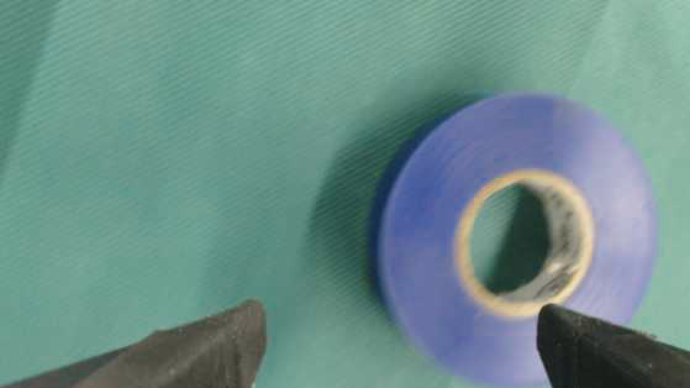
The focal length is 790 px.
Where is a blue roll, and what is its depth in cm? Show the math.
Pixel: (541, 142)
Opposite edges: (397, 320), (631, 151)
Span in the image = sqrt((631 - 397)**2 + (320 - 151)**2) = 289 px
Actual span ~ 7.5 cm
Distance from the camera = focal length * actual span / span in the image = 790 * 7.5 / 289 = 20.5 cm
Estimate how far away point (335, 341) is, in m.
0.209
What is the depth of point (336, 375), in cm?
21.0
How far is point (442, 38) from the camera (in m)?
0.204
